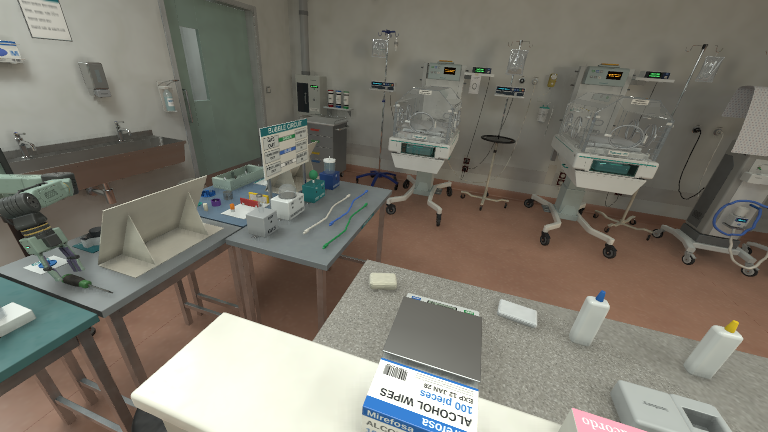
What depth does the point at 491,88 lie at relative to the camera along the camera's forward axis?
3.850 m

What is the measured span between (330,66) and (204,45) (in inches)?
65.27

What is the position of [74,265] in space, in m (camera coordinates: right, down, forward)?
(-1.084, 0.173, 1.043)

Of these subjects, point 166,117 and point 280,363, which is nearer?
point 280,363

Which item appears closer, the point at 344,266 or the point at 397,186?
the point at 344,266

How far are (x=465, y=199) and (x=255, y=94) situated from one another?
3.245 m

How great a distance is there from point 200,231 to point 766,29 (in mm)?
5233

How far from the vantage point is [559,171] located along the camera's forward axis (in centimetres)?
399.5

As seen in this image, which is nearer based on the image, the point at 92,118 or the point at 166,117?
the point at 92,118

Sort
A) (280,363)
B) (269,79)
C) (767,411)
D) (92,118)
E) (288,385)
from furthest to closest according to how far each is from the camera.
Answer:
(269,79)
(92,118)
(767,411)
(280,363)
(288,385)

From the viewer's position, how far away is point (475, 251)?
2964 mm

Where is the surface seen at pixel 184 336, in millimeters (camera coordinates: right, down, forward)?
(-1222, 738, 1823)

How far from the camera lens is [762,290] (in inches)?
106.83

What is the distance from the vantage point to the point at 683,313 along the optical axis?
7.707ft

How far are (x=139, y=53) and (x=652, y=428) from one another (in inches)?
148.00

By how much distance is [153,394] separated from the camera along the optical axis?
351 mm

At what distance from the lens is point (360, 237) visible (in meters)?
3.048

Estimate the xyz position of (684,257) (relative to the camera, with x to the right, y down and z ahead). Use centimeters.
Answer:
(306.9, 42.4, 303.9)

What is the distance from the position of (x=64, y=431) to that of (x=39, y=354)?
917 mm

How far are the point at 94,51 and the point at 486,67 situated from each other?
360.1cm

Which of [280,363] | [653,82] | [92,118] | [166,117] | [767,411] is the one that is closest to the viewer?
[280,363]

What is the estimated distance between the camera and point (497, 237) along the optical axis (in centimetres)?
326.0

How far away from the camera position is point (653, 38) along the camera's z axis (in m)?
3.201
